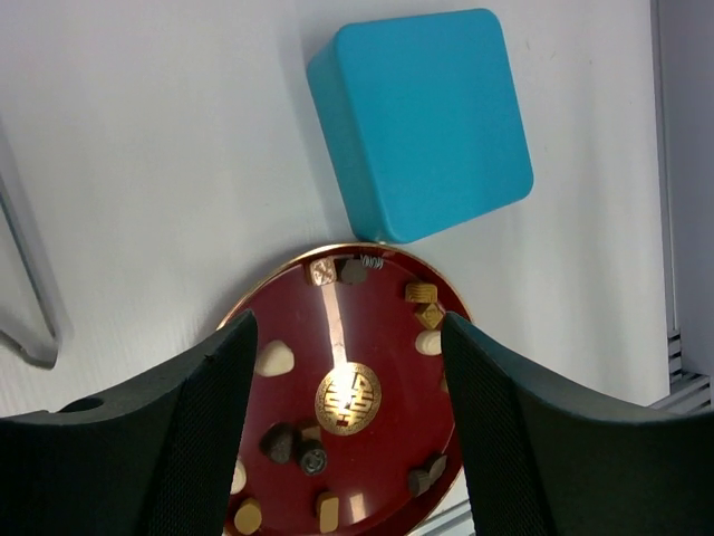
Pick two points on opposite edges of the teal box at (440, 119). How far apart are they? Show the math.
Actual size ≈ 19.0 cm
Edge pixels: (326, 144), (516, 103)
Size in pixels = √((516 − 326)² + (144 − 103)²) = 194 px
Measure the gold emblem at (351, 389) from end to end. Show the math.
Actual size ≈ 6.9 cm
Edge pixels: (333, 432), (362, 365)
Size in pixels = √((362 − 333)² + (432 − 365)²) = 73 px
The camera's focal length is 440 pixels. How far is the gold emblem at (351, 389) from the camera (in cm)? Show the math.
Distance from the camera = focal length × actual size / size in pixels = 440 × 6.9 / 73 = 41.6 cm
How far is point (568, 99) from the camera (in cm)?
55.5
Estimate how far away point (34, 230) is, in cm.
30.9
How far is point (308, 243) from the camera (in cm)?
40.3
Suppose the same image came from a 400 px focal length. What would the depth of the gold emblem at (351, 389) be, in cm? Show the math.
Distance from the camera = focal length × actual size / size in pixels = 400 × 6.9 / 73 = 37.8 cm
